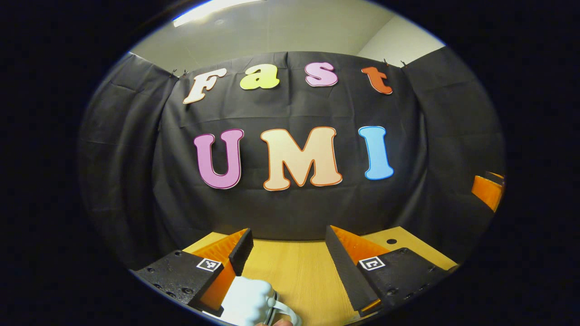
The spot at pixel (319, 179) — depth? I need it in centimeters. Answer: 60.6
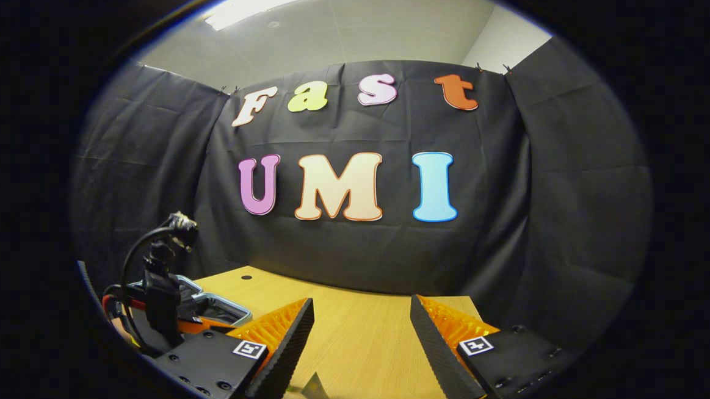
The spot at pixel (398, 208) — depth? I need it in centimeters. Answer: 73.4
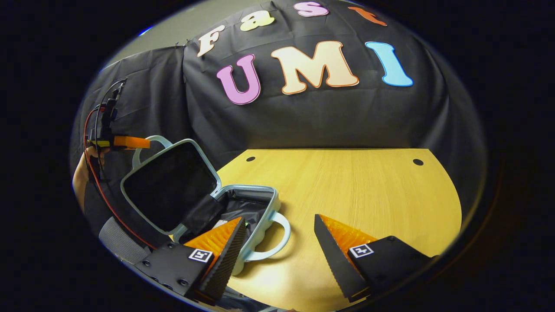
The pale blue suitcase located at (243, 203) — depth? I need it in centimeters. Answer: 46.4
